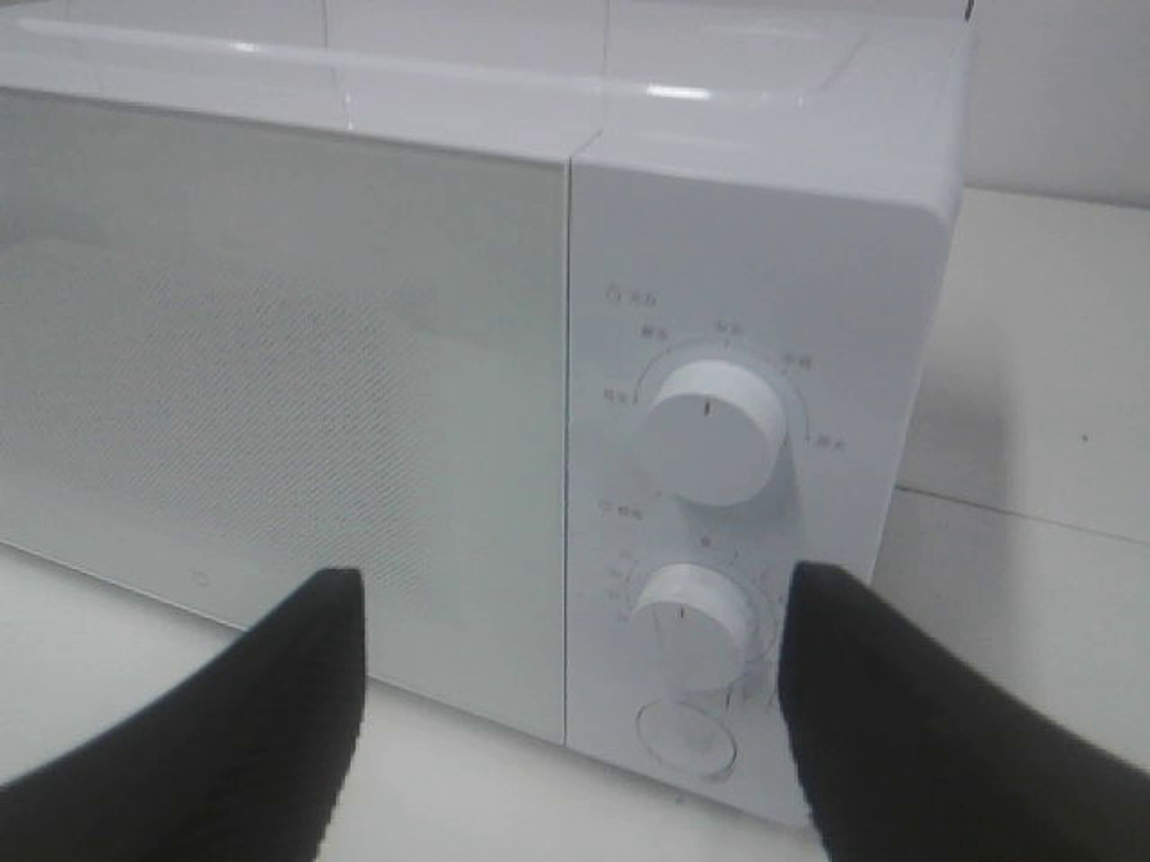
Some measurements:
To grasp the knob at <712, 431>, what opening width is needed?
3.5 centimetres

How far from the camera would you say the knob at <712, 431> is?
23.3 centimetres

